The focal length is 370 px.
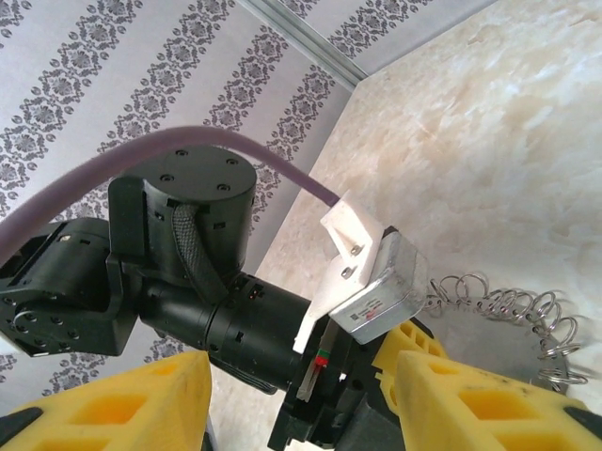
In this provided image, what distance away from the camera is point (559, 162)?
11.01 inches

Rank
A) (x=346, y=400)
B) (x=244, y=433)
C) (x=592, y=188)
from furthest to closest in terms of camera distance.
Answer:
(x=244, y=433), (x=592, y=188), (x=346, y=400)

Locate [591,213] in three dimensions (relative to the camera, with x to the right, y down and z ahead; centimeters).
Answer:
(19.0, -1.0, 24.0)

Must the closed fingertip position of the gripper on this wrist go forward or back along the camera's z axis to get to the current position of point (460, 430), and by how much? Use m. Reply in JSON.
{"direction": "back", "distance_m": 0.036}

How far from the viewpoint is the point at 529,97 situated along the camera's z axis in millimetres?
342

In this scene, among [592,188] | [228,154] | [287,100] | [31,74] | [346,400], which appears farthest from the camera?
[287,100]

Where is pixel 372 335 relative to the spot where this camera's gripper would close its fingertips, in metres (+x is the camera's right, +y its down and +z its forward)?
(0.032, 0.013, 0.076)

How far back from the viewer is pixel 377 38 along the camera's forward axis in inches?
28.27

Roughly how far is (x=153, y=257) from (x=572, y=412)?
18.1 centimetres

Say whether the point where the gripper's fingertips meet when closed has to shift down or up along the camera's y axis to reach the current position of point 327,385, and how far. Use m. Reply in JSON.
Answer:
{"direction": "down", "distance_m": 0.043}

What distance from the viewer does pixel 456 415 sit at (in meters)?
0.061

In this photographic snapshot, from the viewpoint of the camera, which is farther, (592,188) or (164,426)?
(592,188)

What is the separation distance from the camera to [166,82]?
2.369ft

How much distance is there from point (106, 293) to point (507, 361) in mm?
250

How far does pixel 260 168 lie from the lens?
80.2 cm

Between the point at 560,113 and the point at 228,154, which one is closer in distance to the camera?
the point at 228,154

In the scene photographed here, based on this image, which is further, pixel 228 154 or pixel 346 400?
pixel 228 154

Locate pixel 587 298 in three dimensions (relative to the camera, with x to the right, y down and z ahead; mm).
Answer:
(170, 41, 217)

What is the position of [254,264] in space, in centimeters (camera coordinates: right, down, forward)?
(-10.2, 7.6, 80.6)

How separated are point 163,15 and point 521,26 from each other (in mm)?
626

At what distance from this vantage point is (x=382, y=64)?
2.555ft

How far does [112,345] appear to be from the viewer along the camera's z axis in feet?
0.681

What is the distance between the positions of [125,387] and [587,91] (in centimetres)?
36.9

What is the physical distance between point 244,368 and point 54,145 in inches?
25.87

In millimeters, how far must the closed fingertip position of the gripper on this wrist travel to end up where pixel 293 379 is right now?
98

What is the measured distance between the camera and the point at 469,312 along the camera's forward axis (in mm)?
281

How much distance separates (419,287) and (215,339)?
111mm
